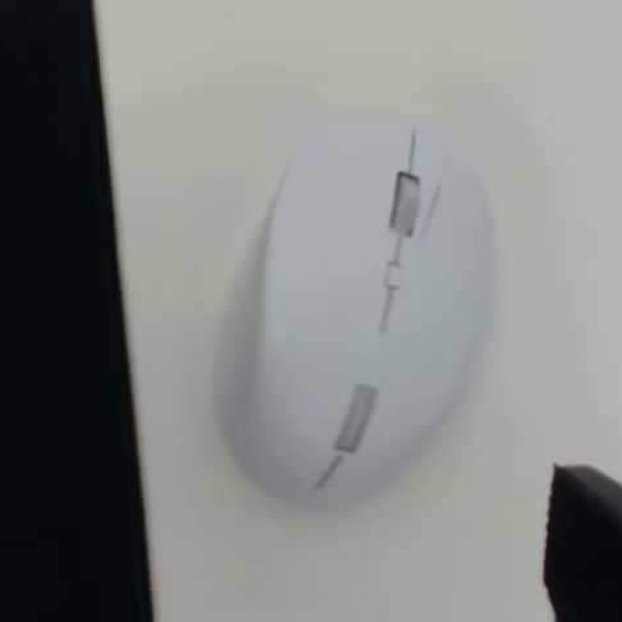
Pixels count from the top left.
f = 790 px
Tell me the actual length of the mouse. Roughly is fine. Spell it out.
one hundred five millimetres
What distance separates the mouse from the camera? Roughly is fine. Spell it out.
two hundred four millimetres
